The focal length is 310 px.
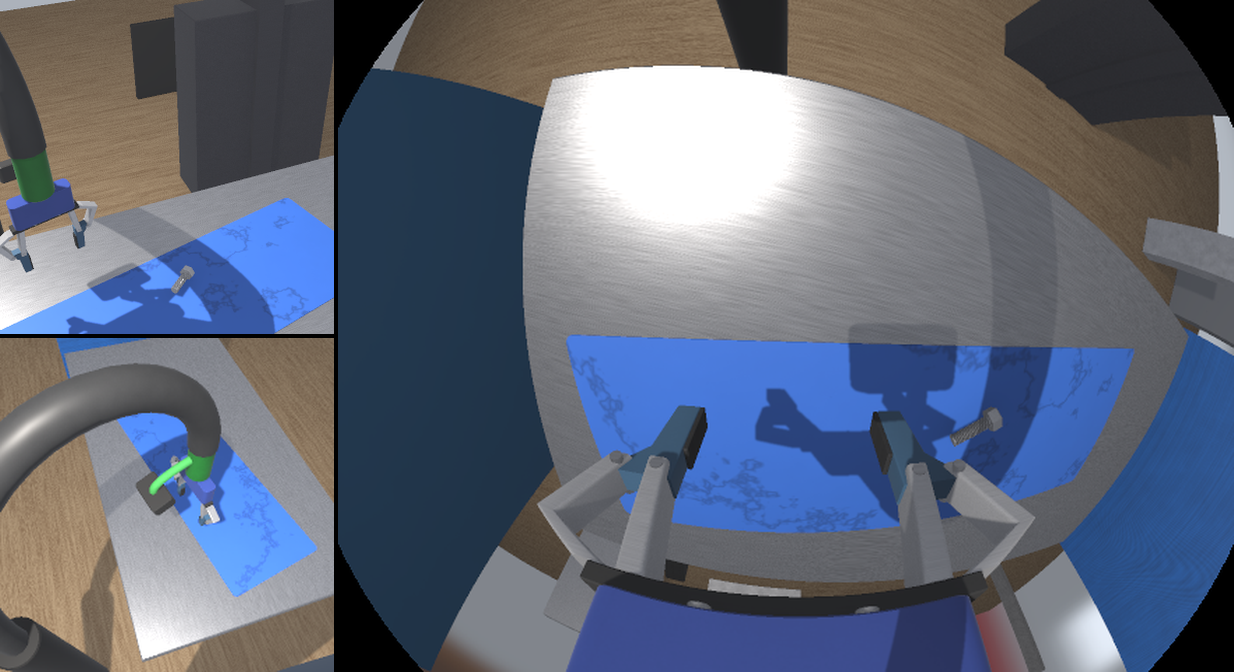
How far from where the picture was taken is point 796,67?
0.773 m

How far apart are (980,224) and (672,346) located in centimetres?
23.2

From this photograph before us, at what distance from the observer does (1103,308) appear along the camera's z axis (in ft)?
0.630

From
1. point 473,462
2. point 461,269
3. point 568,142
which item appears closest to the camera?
point 568,142

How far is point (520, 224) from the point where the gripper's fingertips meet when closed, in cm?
38.3

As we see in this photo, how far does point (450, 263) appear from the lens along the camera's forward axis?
162 mm

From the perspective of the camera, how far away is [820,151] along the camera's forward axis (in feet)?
0.528

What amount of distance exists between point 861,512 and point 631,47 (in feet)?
4.974

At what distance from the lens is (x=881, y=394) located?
219 millimetres

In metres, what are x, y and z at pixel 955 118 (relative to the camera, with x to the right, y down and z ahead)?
(0.624, -0.805, 0.816)

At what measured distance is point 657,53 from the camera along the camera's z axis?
2.380 ft

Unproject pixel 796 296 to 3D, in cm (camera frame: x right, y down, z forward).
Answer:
(0.7, -2.5, 19.3)

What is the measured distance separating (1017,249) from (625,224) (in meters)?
0.279

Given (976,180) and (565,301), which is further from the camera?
(565,301)

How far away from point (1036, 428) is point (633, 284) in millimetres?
396

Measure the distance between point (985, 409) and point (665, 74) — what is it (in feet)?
1.174

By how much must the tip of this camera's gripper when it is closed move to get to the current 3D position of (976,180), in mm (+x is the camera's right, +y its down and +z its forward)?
(128, -140, 43)

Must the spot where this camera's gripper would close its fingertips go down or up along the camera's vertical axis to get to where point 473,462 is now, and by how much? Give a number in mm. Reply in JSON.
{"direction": "down", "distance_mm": 117}

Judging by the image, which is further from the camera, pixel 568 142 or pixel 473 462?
pixel 473 462

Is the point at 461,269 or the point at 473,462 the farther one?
the point at 473,462

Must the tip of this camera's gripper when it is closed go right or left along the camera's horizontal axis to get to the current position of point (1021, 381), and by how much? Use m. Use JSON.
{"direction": "right", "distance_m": 0.211}

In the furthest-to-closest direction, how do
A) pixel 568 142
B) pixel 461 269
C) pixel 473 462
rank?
pixel 473 462, pixel 461 269, pixel 568 142

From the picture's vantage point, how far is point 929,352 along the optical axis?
0.206 meters

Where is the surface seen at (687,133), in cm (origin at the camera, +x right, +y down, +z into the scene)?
(-6.1, -12.5, 15.5)

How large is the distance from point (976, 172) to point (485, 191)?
0.438 meters

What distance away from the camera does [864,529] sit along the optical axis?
0.934 ft

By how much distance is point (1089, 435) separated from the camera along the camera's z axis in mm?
253
